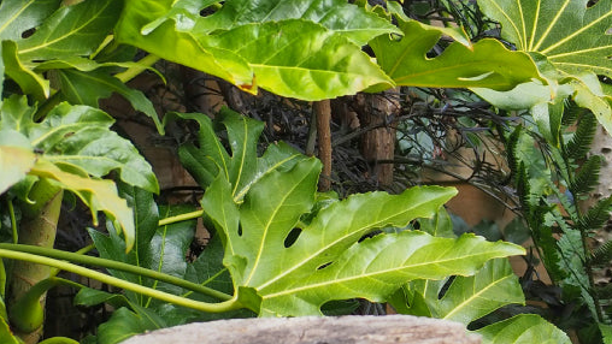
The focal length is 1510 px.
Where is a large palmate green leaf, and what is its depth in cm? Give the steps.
Pixel: (319, 229)
Opposite edges: (187, 164), (519, 253)
Span in the image = √((519 - 187)² + (253 - 164)²) = 344 px
Actual span ≈ 27.3 cm
Depth = focal length · actual span / span in the image = 1510 · 27.3 / 344 = 119.8 cm
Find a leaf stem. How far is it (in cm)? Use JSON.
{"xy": [104, 277], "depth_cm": 111.9}
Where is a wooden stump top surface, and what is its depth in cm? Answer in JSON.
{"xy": [286, 340], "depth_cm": 103.9}
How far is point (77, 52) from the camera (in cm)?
117.9
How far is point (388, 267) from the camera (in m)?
1.192
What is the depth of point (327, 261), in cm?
121.3
